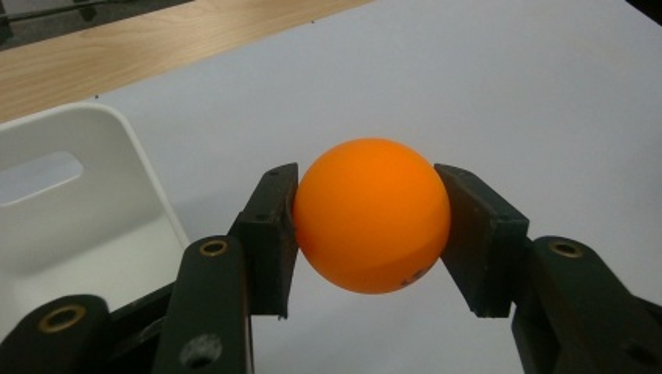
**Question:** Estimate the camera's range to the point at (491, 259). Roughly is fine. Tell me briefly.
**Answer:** I'd say 0.08 m.

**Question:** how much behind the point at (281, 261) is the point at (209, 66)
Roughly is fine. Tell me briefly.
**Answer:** 0.21 m farther.

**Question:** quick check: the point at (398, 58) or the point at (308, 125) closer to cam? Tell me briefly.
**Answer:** Closer: the point at (308, 125)

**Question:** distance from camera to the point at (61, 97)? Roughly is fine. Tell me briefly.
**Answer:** Estimated at 0.28 m.

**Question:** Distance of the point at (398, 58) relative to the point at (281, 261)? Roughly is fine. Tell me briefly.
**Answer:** I get 0.30 m.

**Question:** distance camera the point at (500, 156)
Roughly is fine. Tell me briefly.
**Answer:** That's 0.29 m.

